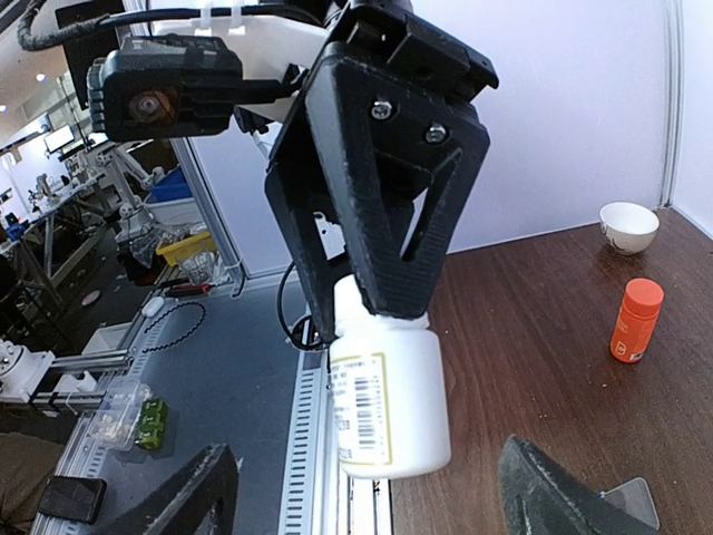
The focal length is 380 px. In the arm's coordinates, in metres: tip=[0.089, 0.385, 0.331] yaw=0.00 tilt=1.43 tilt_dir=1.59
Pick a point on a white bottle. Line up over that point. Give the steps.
White bottle: at (384, 359)
Spot straight below the gripper: (368, 467)
Offset right in the image ≈ 0.009 m
Offset up in the image ≈ 0.018 m
Image right, in the arm's axes = (cos(yaw), sin(yaw)) = (cos(0.00), sin(0.00)) = (1.000, 0.000)
Image up, in the arm's axes = (-sin(yaw), cos(yaw)) = (0.000, 1.000)
Move = offset right × image right + offset up × image up = 0.009 × (1.000, 0.000) + 0.018 × (0.000, 1.000) = (0.009, 0.018) m
New position = tip + move = (0.089, 0.385) + (0.009, 0.018) = (0.098, 0.403) m
Distance to move = √(0.009² + 0.018²) = 0.02012 m
Lined up to begin with (within 0.02 m)? 0.02012 ≥ 0.02, so no
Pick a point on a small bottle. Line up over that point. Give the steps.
Small bottle: at (642, 303)
Spot straight below the gripper: (368, 467)
Offset right in the image ≈ 0.291 m
Offset up in the image ≈ 0.230 m
Image right, in the arm's axes = (cos(yaw), sin(yaw)) = (cos(0.00), sin(0.00)) = (1.000, 0.000)
Image up, in the arm's axes = (-sin(yaw), cos(yaw)) = (0.000, 1.000)
Move = offset right × image right + offset up × image up = 0.291 × (1.000, 0.000) + 0.230 × (0.000, 1.000) = (0.291, 0.230) m
New position = tip + move = (0.089, 0.385) + (0.291, 0.230) = (0.380, 0.615) m
Distance to move = √(0.291² + 0.230²) = 0.371 m
Lined up to begin with (within 0.02 m)? 0.371 ≥ 0.02, so no
